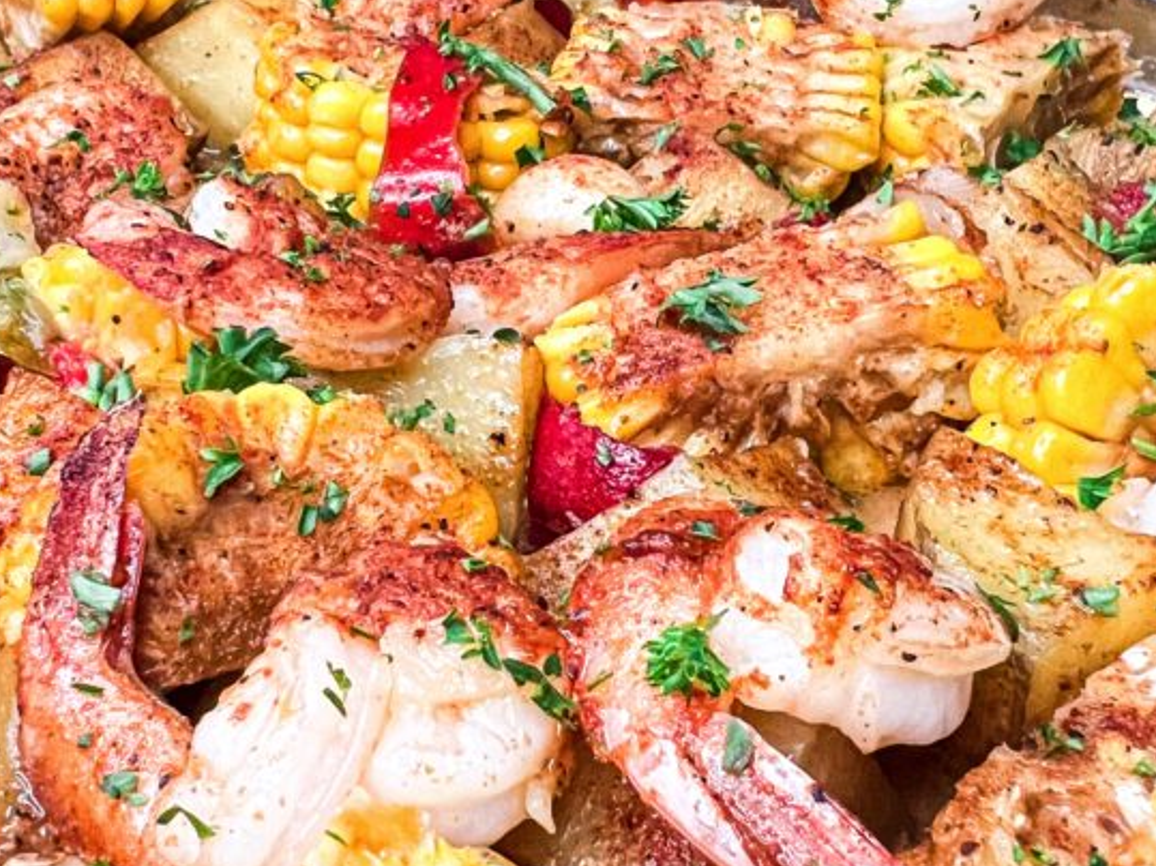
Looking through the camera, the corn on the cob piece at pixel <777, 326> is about 11.4 inches away.
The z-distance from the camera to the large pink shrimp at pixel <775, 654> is 9.3 inches.
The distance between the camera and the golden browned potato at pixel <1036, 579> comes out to 10.3 inches.
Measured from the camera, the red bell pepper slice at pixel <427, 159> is 13.2 inches away.
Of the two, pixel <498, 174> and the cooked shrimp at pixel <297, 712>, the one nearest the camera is the cooked shrimp at pixel <297, 712>.
